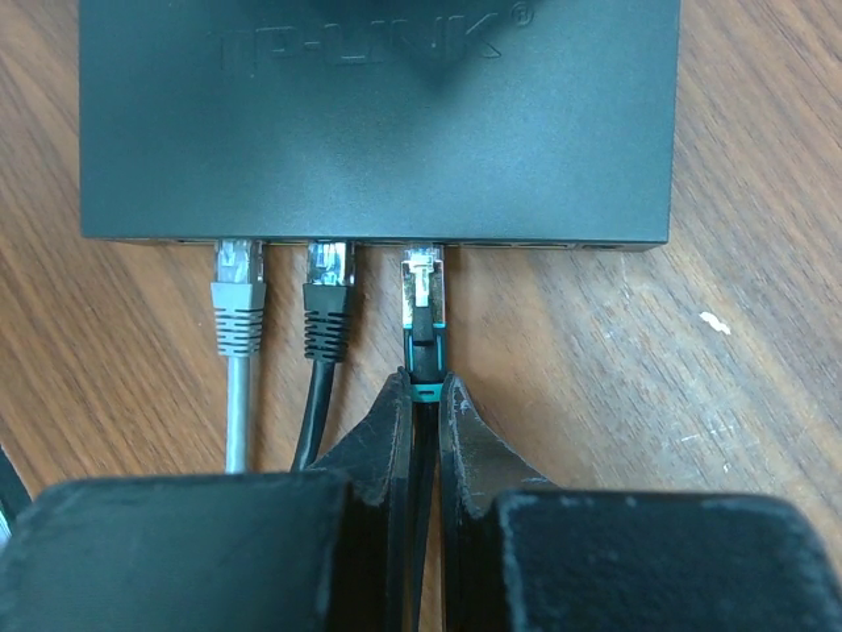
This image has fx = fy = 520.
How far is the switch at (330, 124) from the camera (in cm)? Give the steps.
Real size ≈ 15.3 cm
Edge pixels: (80, 124), (674, 124)
Apparent size = 674 − 80 = 594 px
Distance = focal length × real size ÷ apparent size = 520 × 15.3 ÷ 594 = 13.4 cm
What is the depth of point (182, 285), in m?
0.169
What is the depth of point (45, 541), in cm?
3.2
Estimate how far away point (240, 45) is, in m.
0.132
